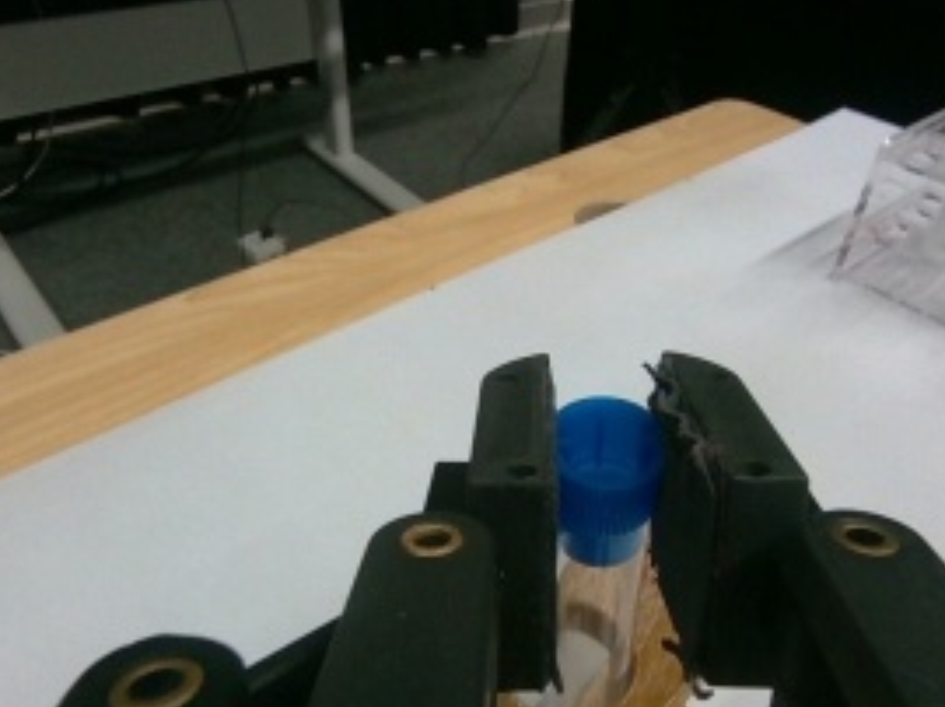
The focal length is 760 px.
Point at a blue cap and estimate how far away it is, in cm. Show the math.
Position in the image: (610, 456)
Edge pixels: (610, 400), (610, 565)
Apparent size = 565 - 400 = 165 px
Real size: about 2.1 cm
Depth = focal length * real size / apparent size = 760 * 2.1 / 165 = 9.7 cm
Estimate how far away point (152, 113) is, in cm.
192.4
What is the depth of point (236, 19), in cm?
152.5
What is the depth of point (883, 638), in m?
0.056
